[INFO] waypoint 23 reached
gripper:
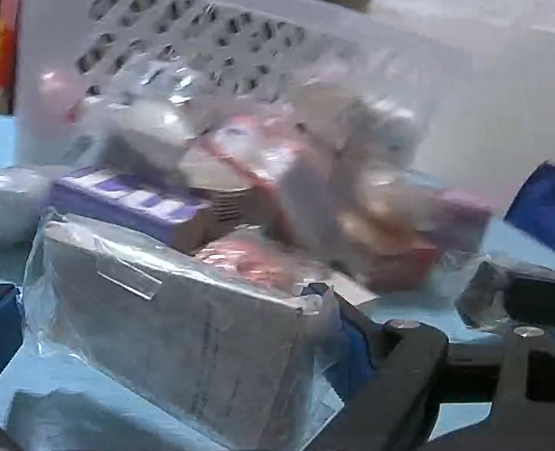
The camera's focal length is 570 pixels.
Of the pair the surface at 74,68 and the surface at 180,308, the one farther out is the surface at 74,68.
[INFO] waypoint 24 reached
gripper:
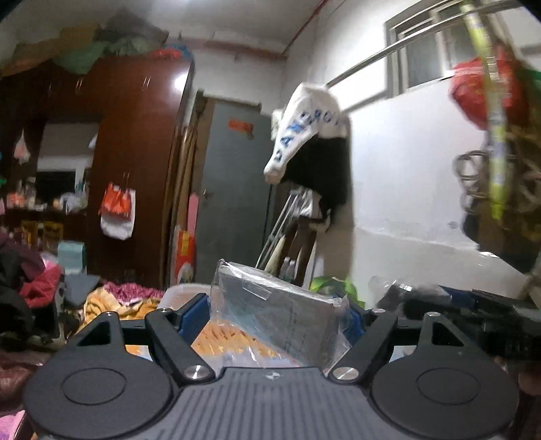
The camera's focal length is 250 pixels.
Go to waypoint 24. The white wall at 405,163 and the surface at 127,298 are one thousand three hundred seventy-eight millimetres apart.
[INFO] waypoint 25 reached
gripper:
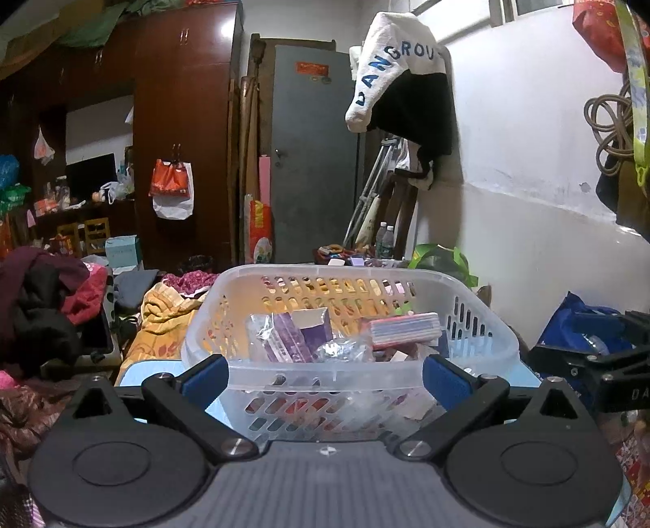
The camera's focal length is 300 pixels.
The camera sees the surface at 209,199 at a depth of two thousand one hundred twenty-two millimetres.
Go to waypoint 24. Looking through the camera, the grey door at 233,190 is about two thousand six hundred thirty-five millimetres away.
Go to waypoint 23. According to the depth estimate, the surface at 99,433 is one hundred forty-nine millimetres from the camera.
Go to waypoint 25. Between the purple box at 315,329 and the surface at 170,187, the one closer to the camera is the purple box at 315,329.
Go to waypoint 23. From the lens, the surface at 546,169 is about eight hundred thirty millimetres away.
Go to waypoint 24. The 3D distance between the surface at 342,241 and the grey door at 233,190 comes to one thousand five hundred seventy-four millimetres.
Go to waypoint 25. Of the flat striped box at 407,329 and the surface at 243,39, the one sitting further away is the surface at 243,39.
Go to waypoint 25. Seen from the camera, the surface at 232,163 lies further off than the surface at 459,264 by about one thousand four hundred four millimetres.
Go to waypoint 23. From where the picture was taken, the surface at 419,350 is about one hundred two millimetres away.
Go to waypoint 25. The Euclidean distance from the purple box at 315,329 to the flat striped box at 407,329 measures ninety millimetres.
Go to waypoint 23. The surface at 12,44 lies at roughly two thousand three hundred one millimetres from the camera.
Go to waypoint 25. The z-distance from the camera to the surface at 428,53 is one thousand eight millimetres.
